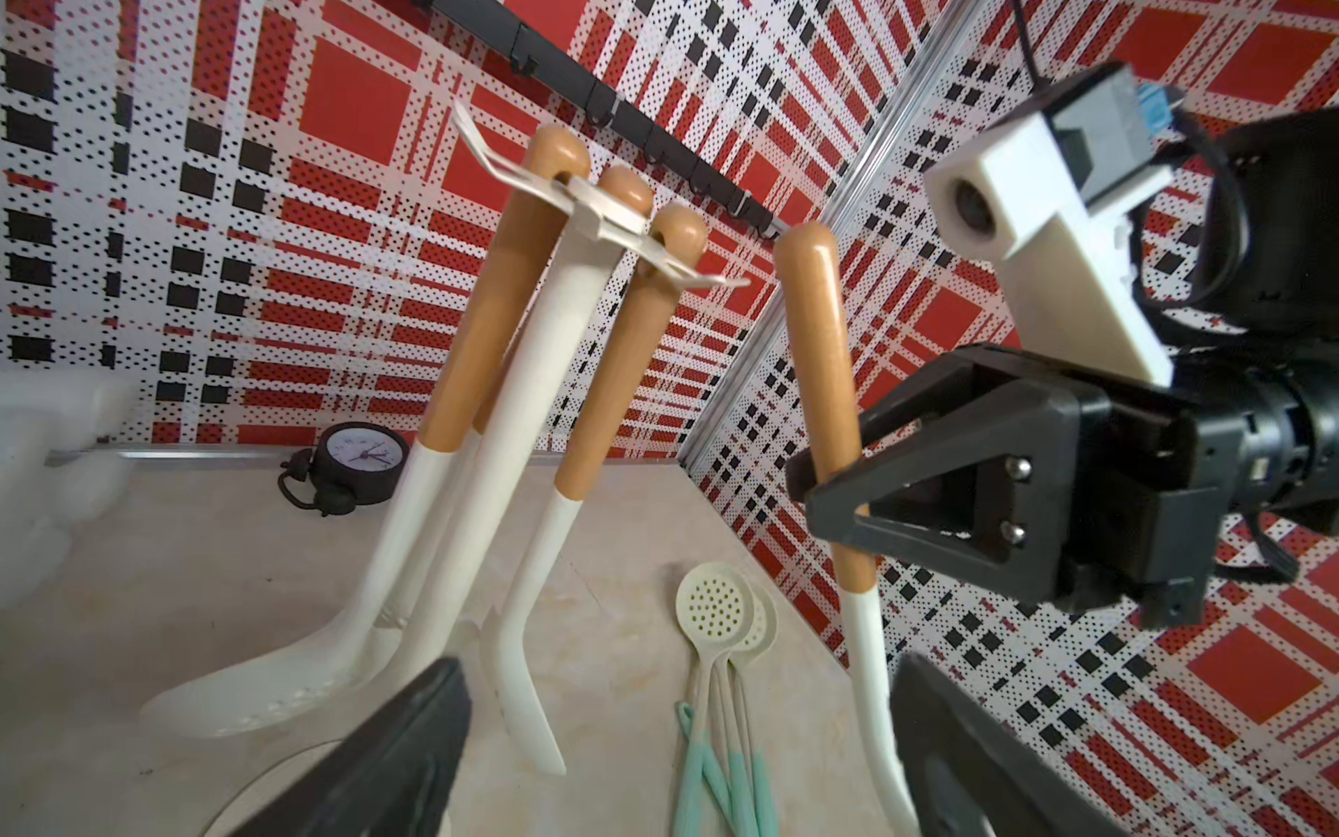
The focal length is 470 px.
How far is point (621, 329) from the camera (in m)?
0.185
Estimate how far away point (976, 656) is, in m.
0.666
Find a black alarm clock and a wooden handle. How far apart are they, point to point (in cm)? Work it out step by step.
Black alarm clock: at (351, 466), depth ≈ 49.4 cm
Wooden handle: at (806, 254), depth ≈ 13.4 cm
Offset across the image ≈ 39.0 cm
Depth offset = 49.4 - 13.4 = 36.0 cm
Distance = sqrt(offset across the image^2 + depth offset^2) = sqrt(39.0^2 + 36.0^2) = 53.1 cm
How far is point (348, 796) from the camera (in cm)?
6.3
